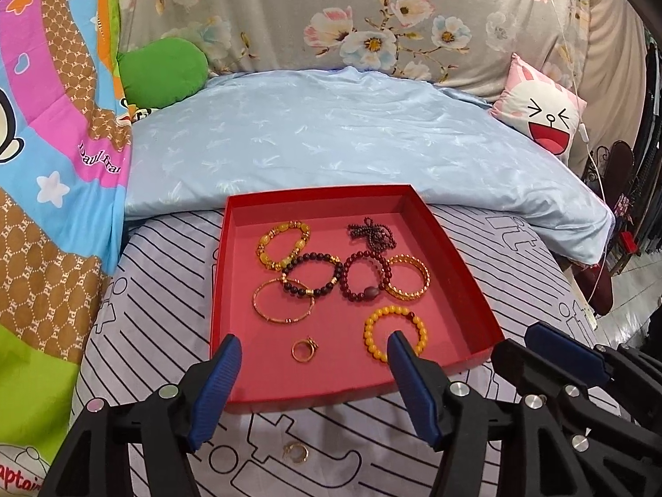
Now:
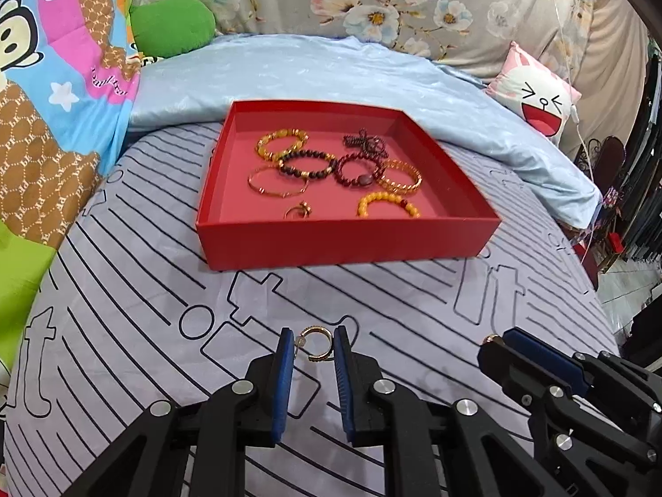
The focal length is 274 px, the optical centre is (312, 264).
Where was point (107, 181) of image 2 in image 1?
[112, 290]
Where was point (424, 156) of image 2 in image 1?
[433, 245]
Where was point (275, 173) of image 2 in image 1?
[279, 289]
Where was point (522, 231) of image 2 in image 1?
[532, 312]
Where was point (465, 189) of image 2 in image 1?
[474, 298]
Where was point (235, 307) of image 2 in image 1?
[254, 448]
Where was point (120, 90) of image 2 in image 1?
[112, 167]
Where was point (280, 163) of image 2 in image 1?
[283, 277]
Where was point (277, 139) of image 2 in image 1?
[279, 235]
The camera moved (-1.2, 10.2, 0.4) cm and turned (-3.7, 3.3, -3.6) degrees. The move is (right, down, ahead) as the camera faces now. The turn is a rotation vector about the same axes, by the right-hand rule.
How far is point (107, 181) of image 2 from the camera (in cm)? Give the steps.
Match in image 1: (112, 290)
Lens distortion: too large to triangulate
Depth ≈ 25.4 cm
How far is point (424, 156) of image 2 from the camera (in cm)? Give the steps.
Match in image 1: (433, 245)
Lens distortion: too large to triangulate
Depth ≈ 29.8 cm
